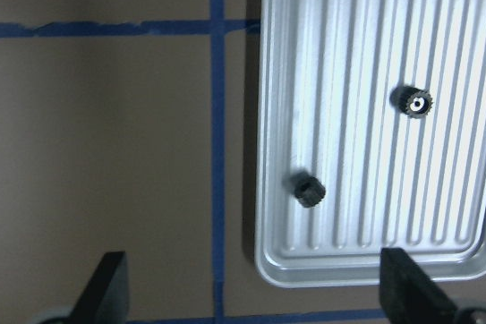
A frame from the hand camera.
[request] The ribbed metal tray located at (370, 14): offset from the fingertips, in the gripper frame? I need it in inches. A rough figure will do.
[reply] right 4 inches, up 4 inches, forward 6 inches
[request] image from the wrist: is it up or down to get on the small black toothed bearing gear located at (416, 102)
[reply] up
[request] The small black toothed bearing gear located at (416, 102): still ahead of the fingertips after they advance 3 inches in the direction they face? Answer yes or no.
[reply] yes
